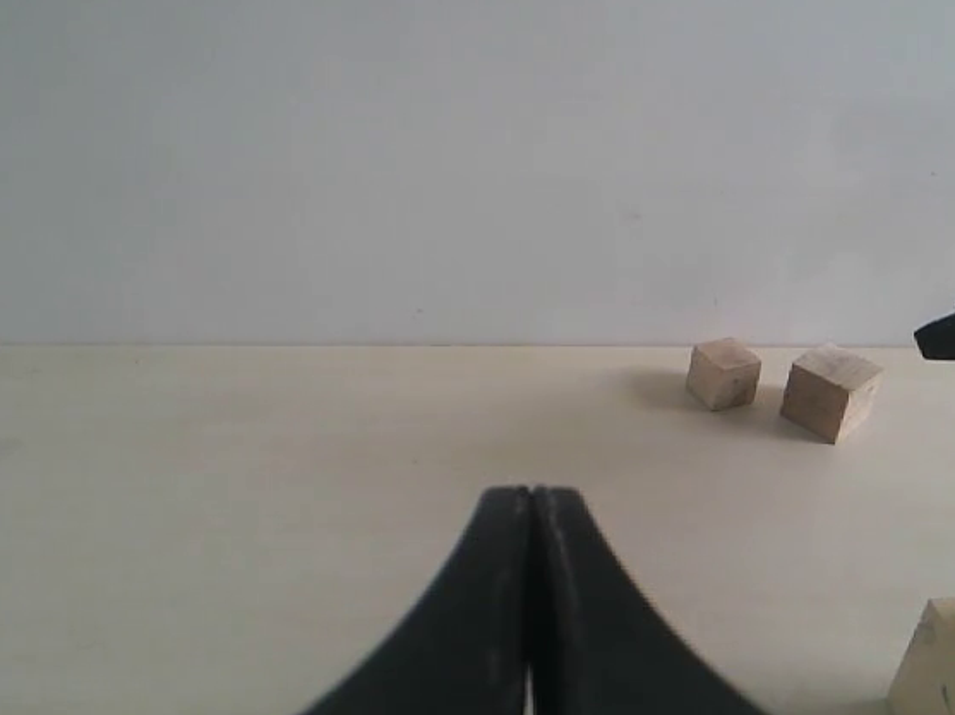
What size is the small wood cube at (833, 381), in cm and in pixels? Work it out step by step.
Physical span ~ 6.9 cm
Edge pixels: (810, 430), (849, 351)
Apparent span = sqrt((849 - 810)**2 + (430 - 351)**2) = 88 px
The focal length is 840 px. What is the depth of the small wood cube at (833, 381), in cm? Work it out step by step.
Distance from the camera = focal length * physical span / apparent span = 840 * 6.9 / 88 = 65.9 cm
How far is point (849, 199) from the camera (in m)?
0.68
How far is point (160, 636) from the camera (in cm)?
46.6
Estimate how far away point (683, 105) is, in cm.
63.0
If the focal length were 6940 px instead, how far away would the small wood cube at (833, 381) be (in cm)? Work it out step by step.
Distance from the camera = focal length * physical span / apparent span = 6940 * 6.9 / 88 = 544.2 cm
